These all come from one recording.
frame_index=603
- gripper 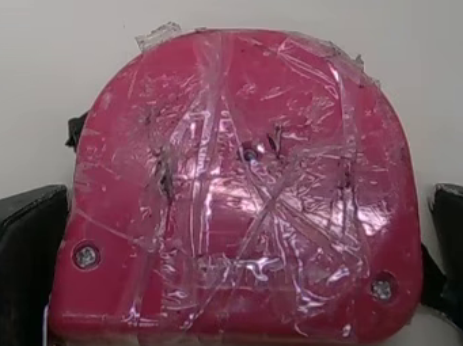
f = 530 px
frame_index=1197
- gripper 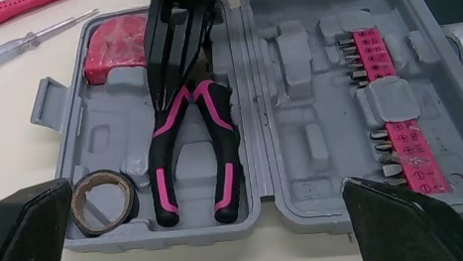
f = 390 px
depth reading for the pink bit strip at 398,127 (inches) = 8.5
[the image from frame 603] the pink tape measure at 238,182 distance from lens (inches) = 3.2
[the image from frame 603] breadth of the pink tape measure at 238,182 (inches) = 2.1
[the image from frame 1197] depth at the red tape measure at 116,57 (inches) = 11.1
